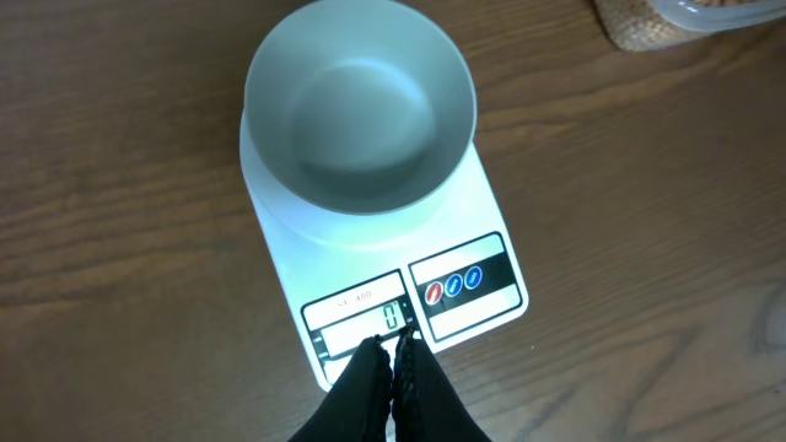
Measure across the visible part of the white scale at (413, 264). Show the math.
Physical size ≈ 14.9 cm
Opposite edges: (273, 258), (487, 183)
Size in pixels = √((487 - 273)² + (258 - 183)²) = 227 px
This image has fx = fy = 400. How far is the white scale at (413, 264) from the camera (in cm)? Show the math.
Depth = focal length × physical size / size in pixels = 400 × 14.9 / 227 = 26.3 cm
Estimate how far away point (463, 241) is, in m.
0.267
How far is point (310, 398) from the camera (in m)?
0.262
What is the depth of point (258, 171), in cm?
23.7
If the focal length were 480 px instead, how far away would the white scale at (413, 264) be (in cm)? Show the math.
Depth = focal length × physical size / size in pixels = 480 × 14.9 / 227 = 31.5 cm
